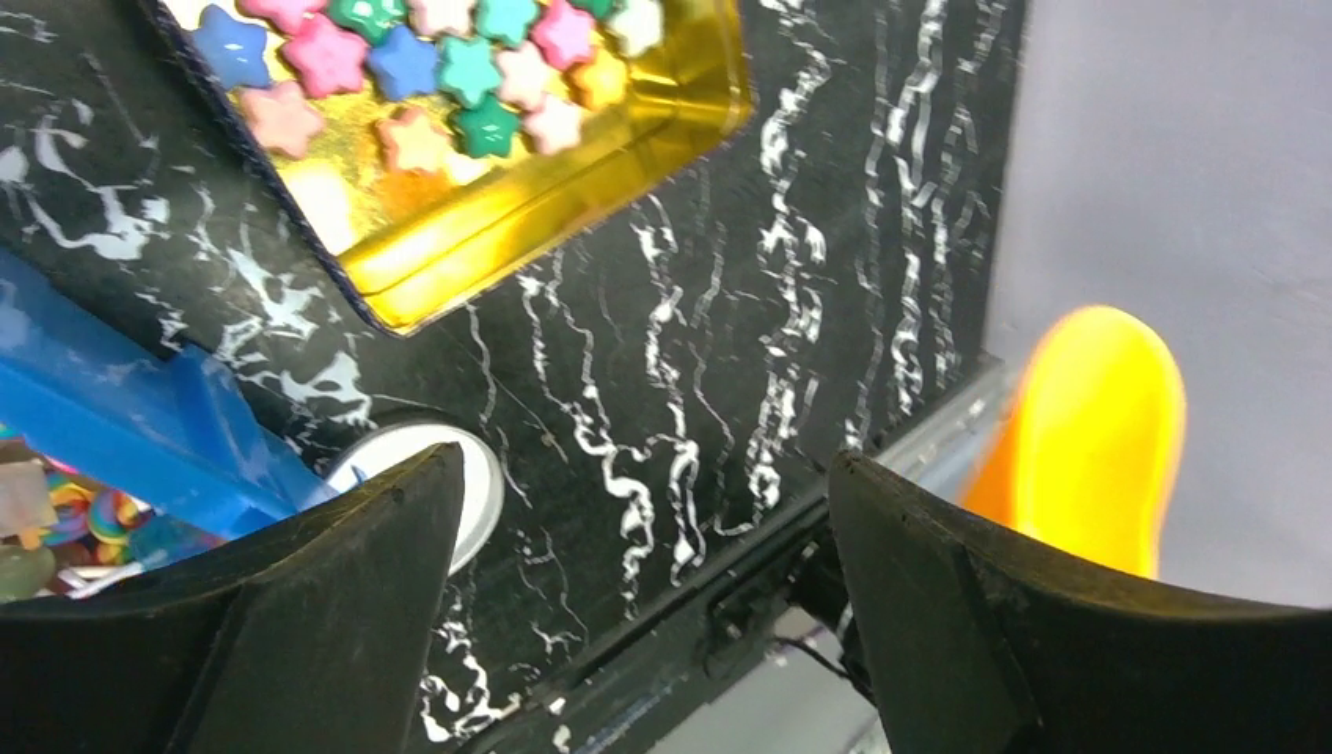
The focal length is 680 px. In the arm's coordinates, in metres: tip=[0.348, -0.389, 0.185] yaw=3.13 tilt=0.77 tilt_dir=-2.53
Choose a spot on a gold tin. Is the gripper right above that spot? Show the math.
Gold tin: pixel (428, 236)
Spot straight below the gripper: (427, 311)
Offset right in the image ≈ 0.016 m
Offset up in the image ≈ 0.017 m
Image right, in the arm's axes = (cos(yaw), sin(yaw)) = (cos(3.13), sin(3.13)) = (-1.000, 0.012)
Image up, in the arm's axes = (-sin(yaw), cos(yaw)) = (-0.012, -1.000)
Move = offset right × image right + offset up × image up = 0.016 × (-1.000, 0.012) + 0.017 × (-0.012, -1.000) = (-0.016, -0.017) m
Goal = tip + move = (0.348, -0.389) + (-0.016, -0.017) = (0.332, -0.406) m
Length of the move = √((-0.016)² + (-0.017)²) = 0.023 m
Lined up (within 0.02 m)? 0.023 ≥ 0.02, so no
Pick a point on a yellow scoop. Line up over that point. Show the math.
Yellow scoop: pixel (1075, 478)
Spot straight below the gripper: (427, 311)
Offset right in the image ≈ 0.081 m
Offset up in the image ≈ -0.006 m
Image right, in the arm's axes = (cos(yaw), sin(yaw)) = (cos(3.13), sin(3.13)) = (-1.000, 0.012)
Image up, in the arm's axes = (-sin(yaw), cos(yaw)) = (-0.012, -1.000)
Move = offset right × image right + offset up × image up = 0.081 × (-1.000, 0.012) + (-0.006) × (-0.012, -1.000) = (-0.081, 0.007) m
Goal = tip + move = (0.348, -0.389) + (-0.081, 0.007) = (0.267, -0.382) m
Length of the move = √((-0.081)² + 0.007²) = 0.081 m
Lined up before the move (within 0.02 m)? 0.081 ≥ 0.02, so no
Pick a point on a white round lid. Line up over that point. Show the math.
White round lid: pixel (376, 448)
Spot straight below the gripper: (427, 311)
Offset right in the image ≈ -0.017 m
Offset up in the image ≈ -0.067 m
Image right, in the arm's axes = (cos(yaw), sin(yaw)) = (cos(3.13), sin(3.13)) = (-1.000, 0.012)
Image up, in the arm's axes = (-sin(yaw), cos(yaw)) = (-0.012, -1.000)
Move = offset right × image right + offset up × image up = -0.017 × (-1.000, 0.012) + (-0.067) × (-0.012, -1.000) = (0.018, 0.067) m
Goal = tip + move = (0.348, -0.389) + (0.018, 0.067) = (0.366, -0.322) m
Length of the move = √(0.018² + 0.067²) = 0.069 m
Lined up before the move (within 0.02 m)? 0.069 ≥ 0.02, so no
